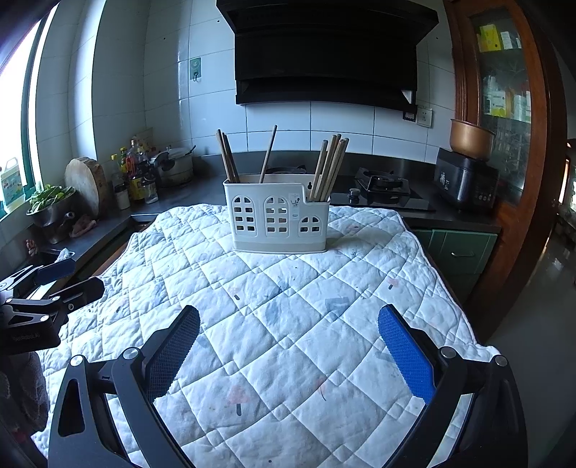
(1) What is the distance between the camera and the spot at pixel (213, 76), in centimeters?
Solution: 86.9 cm
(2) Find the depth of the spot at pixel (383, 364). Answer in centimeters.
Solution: 22.5 cm
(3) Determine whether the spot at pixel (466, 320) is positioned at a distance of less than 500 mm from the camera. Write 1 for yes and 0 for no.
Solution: 1
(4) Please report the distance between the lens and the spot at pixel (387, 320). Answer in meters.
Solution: 0.100 m
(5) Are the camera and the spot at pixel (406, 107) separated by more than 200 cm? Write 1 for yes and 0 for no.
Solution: 0
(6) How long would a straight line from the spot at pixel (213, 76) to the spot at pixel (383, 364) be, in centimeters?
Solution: 131.6 cm
